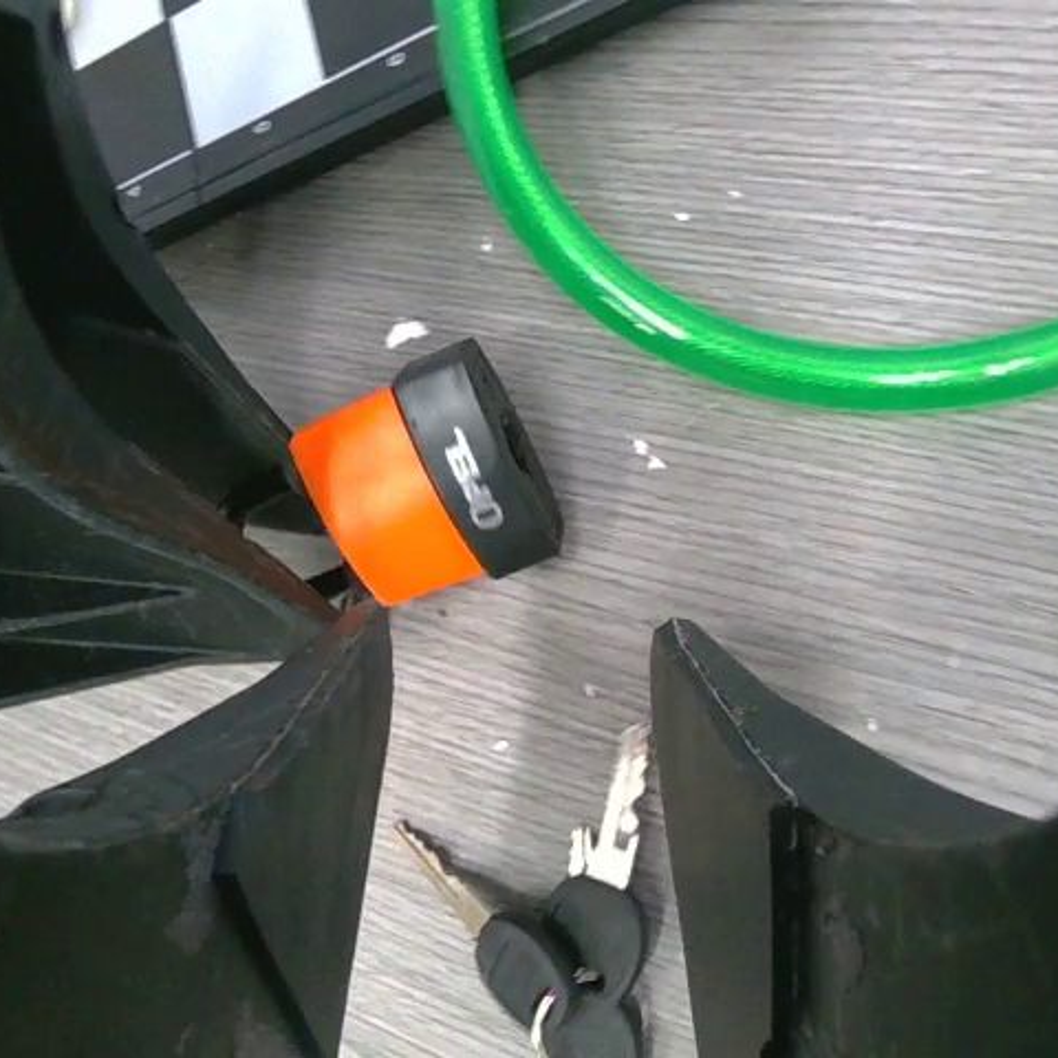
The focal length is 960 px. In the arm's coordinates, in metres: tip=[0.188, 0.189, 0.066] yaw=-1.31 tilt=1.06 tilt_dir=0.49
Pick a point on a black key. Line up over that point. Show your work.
Black key: at (594, 915)
Going straight down, the gripper lands at: (620, 644)
Error right in the image ≈ -0.004 m
Error up in the image ≈ -0.054 m
Image right, in the arm's axes = (cos(yaw), sin(yaw)) = (cos(-1.31), sin(-1.31)) = (0.258, -0.966)
Image up, in the arm's axes = (-sin(yaw), cos(yaw)) = (0.966, 0.258)
Move = error right × image right + error up × image up = -0.004 × (0.258, -0.966) + (-0.054) × (0.966, 0.258) = (-0.053, -0.010) m
Target = tip + move = (0.188, 0.189) + (-0.053, -0.010) = (0.135, 0.179) m
Length of the move = √((-0.053)² + (-0.010)²) = 0.054 m
Lined up already (within 0.02 m)? 0.054 ≥ 0.02, so no
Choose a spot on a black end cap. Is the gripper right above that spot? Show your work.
Black end cap: at (466, 428)
Going straight down, the gripper lands at: (620, 644)
Error right in the image ≈ -0.021 m
Error up in the image ≈ 0.041 m
Image right, in the arm's axes = (cos(yaw), sin(yaw)) = (cos(-1.31), sin(-1.31)) = (0.258, -0.966)
Image up, in the arm's axes = (-sin(yaw), cos(yaw)) = (0.966, 0.258)
Move = error right × image right + error up × image up = -0.021 × (0.258, -0.966) + 0.041 × (0.966, 0.258) = (0.034, 0.031) m
Target = tip + move = (0.188, 0.189) + (0.034, 0.031) = (0.222, 0.220) m
Length of the move = √(0.034² + 0.031²) = 0.046 m
Lined up (within 0.02 m)? 0.046 ≥ 0.02, so no
